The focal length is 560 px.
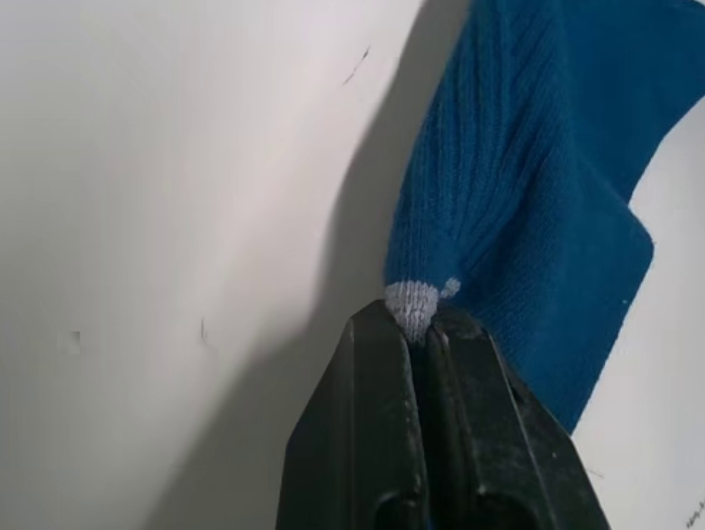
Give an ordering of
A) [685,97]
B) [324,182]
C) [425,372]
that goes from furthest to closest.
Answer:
1. [685,97]
2. [324,182]
3. [425,372]

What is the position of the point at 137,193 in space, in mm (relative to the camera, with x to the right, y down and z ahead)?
(-34, -11, 88)

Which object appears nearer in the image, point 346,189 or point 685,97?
point 346,189

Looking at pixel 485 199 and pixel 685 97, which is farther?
pixel 685 97

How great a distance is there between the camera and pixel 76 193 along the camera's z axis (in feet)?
0.274

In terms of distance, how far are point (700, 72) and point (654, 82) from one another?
2.6 cm

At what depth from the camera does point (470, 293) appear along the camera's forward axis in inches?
4.02

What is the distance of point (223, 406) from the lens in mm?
86

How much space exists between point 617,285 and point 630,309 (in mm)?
18

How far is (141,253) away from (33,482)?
0.034m

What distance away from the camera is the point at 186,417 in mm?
83

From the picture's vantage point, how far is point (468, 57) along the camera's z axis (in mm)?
116

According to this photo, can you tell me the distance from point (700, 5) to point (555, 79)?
10.9cm

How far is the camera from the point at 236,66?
0.103 m

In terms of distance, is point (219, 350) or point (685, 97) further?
point (685, 97)

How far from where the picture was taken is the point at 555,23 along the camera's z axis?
128mm

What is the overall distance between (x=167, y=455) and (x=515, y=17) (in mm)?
113

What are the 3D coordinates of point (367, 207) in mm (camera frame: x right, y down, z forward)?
(3, -11, 106)

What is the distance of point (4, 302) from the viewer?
0.075 m

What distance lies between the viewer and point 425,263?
9.3cm

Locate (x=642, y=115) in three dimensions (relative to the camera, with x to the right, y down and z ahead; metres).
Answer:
(0.083, -0.043, 0.159)

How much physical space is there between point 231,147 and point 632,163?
0.108 meters

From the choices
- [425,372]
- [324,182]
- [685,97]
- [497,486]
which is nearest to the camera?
[497,486]
